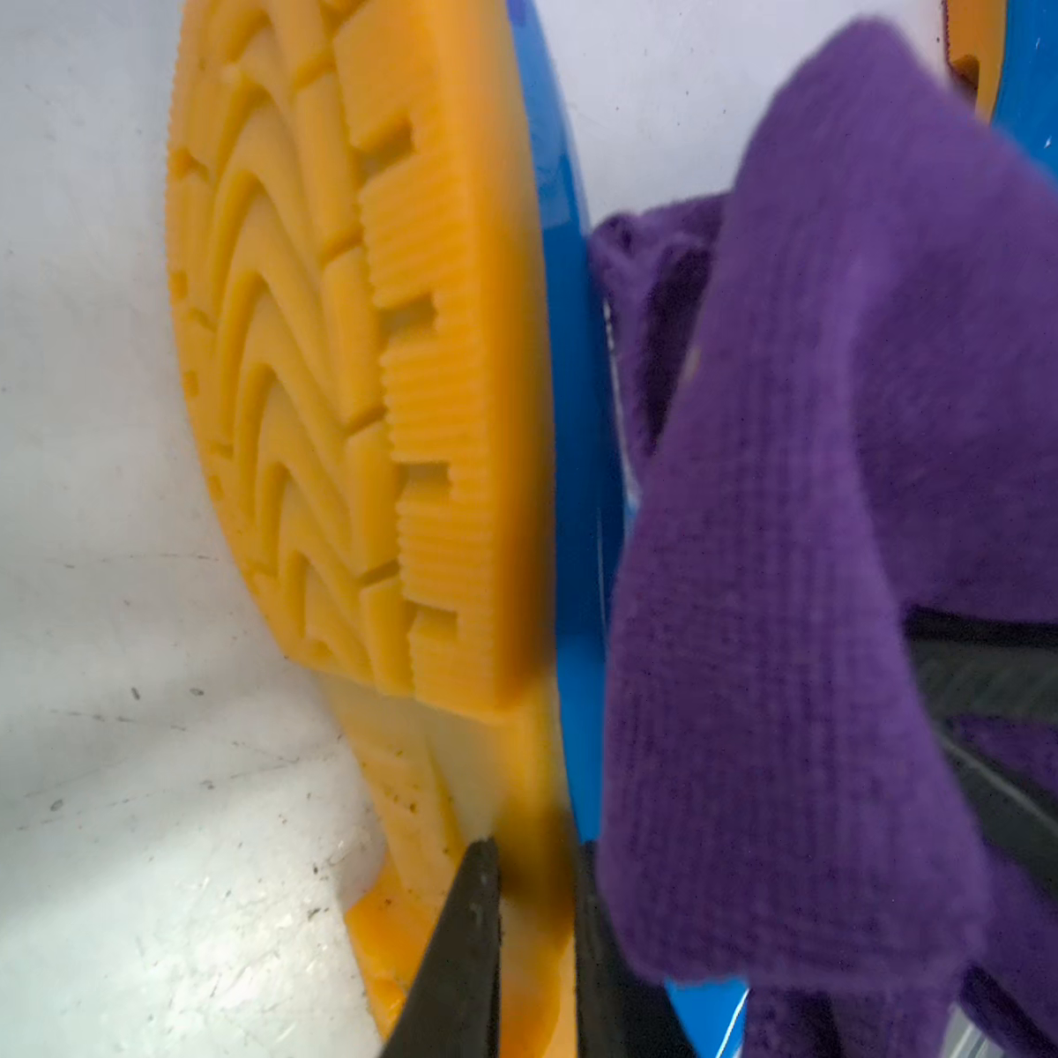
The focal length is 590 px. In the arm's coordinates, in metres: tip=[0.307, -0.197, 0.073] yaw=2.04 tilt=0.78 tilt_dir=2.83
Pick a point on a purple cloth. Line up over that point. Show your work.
Purple cloth: at (909, 409)
Where the gripper would land: (514, 864)
Error right in the picture ≈ 0.008 m
Error up in the picture ≈ 0.059 m
Picture right, in the arm's axes = (cos(yaw), sin(yaw)) = (cos(2.04), sin(2.04)) = (-0.452, 0.892)
Picture up, in the arm's axes = (-sin(yaw), cos(yaw)) = (-0.892, -0.452)
Move = error right × picture right + error up × picture up = 0.008 × (-0.452, 0.892) + 0.059 × (-0.892, -0.452) = (-0.056, -0.020) m
Goal = tip + move = (0.307, -0.197) + (-0.056, -0.020) = (0.251, -0.217) m
Length of the move = √((-0.056)² + (-0.020)²) = 0.059 m
Lined up before moving (within 0.02 m)? 0.059 ≥ 0.02, so no
